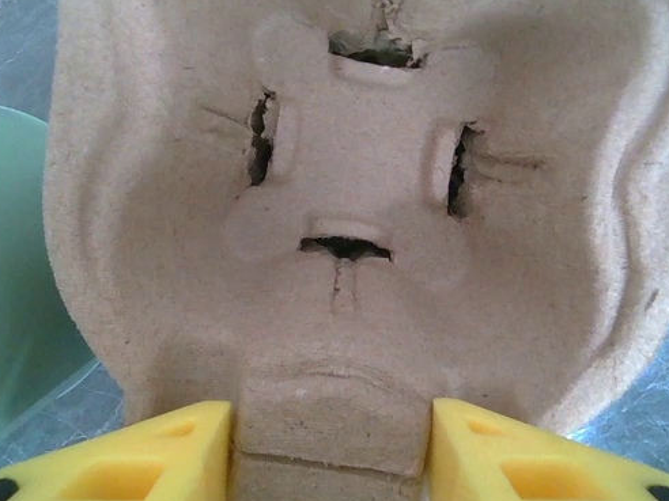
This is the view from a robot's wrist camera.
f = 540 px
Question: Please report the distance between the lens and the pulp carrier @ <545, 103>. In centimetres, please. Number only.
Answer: 10

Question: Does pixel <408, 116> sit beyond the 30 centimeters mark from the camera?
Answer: No.

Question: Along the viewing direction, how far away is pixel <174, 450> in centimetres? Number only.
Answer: 7

